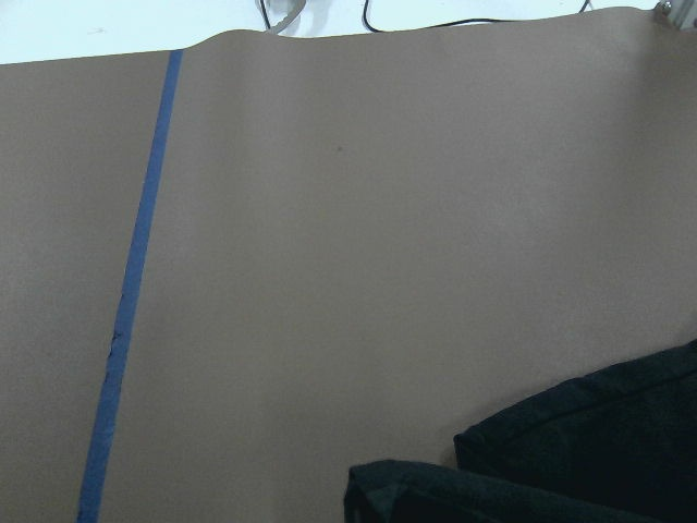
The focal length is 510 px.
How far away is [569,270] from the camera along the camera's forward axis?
29.4cm

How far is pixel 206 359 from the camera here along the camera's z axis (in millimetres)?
273

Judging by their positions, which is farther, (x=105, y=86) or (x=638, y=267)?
(x=105, y=86)

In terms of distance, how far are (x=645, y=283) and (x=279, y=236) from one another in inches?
8.48

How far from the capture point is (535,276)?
293 millimetres

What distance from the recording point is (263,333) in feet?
0.92

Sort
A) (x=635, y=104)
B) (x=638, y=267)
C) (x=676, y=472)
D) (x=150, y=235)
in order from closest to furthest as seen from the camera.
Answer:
(x=676, y=472) → (x=638, y=267) → (x=150, y=235) → (x=635, y=104)

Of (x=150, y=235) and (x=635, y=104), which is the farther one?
(x=635, y=104)

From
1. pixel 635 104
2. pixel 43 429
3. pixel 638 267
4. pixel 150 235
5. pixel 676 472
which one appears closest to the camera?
pixel 676 472

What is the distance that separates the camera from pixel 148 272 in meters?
0.30

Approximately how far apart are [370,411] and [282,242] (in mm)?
117

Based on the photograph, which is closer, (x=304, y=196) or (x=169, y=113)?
(x=304, y=196)

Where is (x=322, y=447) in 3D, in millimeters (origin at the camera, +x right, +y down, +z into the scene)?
(-13, 89, 246)

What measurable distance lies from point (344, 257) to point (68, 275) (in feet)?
0.55

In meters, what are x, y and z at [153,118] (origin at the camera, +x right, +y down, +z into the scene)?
(-0.146, -0.109, 0.377)

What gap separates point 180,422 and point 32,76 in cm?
32.6

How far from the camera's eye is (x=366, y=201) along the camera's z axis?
0.33 metres

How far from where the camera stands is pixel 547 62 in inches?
15.45

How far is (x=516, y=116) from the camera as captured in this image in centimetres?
36.4

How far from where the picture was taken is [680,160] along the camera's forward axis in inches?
13.23

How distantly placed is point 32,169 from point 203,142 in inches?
4.74

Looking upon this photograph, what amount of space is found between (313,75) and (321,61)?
1.8 cm

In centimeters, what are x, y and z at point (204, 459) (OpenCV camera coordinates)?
(-7.0, 9.4, 24.5)
